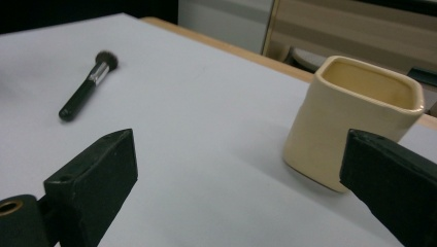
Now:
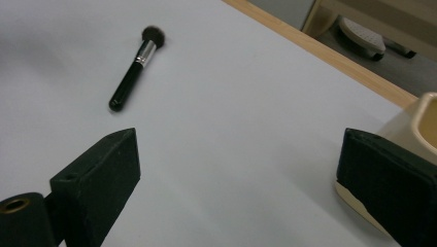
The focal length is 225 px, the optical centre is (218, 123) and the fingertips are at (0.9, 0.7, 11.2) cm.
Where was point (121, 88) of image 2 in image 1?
[73, 101]
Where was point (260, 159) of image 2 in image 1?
[212, 145]
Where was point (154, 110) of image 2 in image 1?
[106, 117]
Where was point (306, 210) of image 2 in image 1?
[259, 182]
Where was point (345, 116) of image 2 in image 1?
[289, 105]
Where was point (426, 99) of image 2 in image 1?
[329, 60]
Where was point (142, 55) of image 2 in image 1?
[95, 73]
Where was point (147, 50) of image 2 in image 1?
[100, 70]
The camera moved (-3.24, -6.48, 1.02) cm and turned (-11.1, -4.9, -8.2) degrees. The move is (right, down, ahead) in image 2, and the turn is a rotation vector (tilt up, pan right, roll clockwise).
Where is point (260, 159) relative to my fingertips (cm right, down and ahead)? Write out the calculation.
In image 1: (212, 145)
Lens distortion: small
With the camera's turn undone = (212, 145) rotated by (11.1, 4.9, 8.2) degrees = (231, 102)
Disparity in y = 102 − 159 = -57 px
Pixels from centre = 102 − 123 = -21 px
Depth = (focal length × move down − pixels from centre × move ahead) / disparity = (225 × (-6.48) − (-21) × 1.02) / (-57) = (-1458 − (-21.42)) / (-57) = -1436.58 / (-57) = 25.2 cm
Right of the camera = (x − centre x) × depth / focal length = (260 − 218) × 25.2 / 225 = 4.7 cm
Down from the camera = (y − centre y) × depth / focal length = (159 − 123) × 25.2 / 225 = 4.0 cm
Offset = (right, down, depth) − fingertips = (4.7, 4.0, 25.2) − (0.9, 0.7, 11.2) = (3.8, 3.3, 14.0) cm
Would the fingertips close on that exact spot? no
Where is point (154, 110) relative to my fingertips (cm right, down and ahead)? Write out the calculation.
In image 1: (106, 117)
Lens distortion: small
With the camera's turn undone = (106, 117) rotated by (11.1, 4.9, 8.2) degrees = (131, 59)
Disparity in y = 59 − 110 = -51 px
Pixels from centre = 59 − 123 = -64 px
Depth = (focal length × move down − pixels from centre × move ahead) / disparity = (225 × (-6.48) − (-64) × 1.02) / (-51) = (-1458 − (-65.28)) / (-51) = -1392.72 / (-51) = 27.3 cm
Right of the camera = (x − centre x) × depth / focal length = (154 − 218) × 27.3 / 225 = -7.8 cm
Down from the camera = (y − centre y) × depth / focal length = (110 − 123) × 27.3 / 225 = -1.6 cm
Offset = (right, down, depth) − fingertips = (-7.8, -1.6, 27.3) − (0.9, 0.7, 11.2) = (-8.7, -2.3, 16.1) cm
Would the fingertips close on that exact spot? no
